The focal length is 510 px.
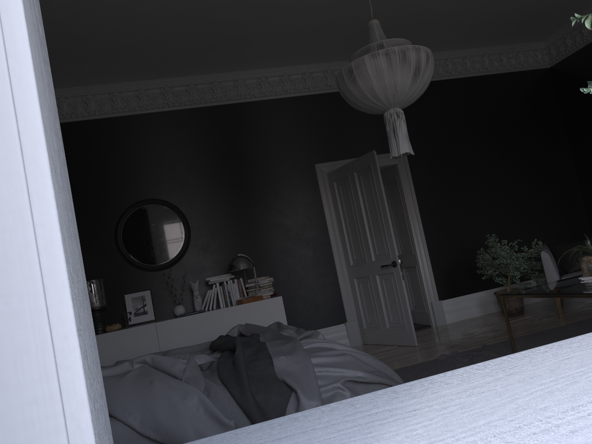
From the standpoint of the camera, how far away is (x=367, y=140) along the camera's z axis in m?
7.30

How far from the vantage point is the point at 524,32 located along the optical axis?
7.54 m

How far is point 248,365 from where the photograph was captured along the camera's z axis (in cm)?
285

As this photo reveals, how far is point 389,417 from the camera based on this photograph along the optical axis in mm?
653

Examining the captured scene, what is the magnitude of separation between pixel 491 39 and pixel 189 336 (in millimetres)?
5989

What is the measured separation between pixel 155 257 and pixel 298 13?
3349mm

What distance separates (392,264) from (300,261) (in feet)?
4.37

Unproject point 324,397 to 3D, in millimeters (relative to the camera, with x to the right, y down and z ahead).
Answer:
(148, 854, 2651)

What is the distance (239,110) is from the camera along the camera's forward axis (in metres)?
6.93

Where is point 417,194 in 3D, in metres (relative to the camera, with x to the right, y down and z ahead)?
(1.74, -0.54, 7.38)

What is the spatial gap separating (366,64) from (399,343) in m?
3.64

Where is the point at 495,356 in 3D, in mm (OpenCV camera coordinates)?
(1823, 1136, 4692)

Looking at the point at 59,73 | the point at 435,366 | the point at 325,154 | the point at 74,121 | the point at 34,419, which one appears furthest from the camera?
the point at 325,154

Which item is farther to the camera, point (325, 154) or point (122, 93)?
point (325, 154)

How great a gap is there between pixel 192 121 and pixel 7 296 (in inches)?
260

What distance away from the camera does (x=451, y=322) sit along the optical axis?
721cm

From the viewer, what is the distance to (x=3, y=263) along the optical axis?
44 centimetres

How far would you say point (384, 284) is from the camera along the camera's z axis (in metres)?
6.37

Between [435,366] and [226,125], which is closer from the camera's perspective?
[435,366]

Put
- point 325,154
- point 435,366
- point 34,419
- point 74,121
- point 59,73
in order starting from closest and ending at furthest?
point 34,419, point 435,366, point 59,73, point 74,121, point 325,154

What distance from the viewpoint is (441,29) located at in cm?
682

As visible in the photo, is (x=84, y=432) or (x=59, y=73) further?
(x=59, y=73)

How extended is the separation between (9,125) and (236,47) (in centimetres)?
611
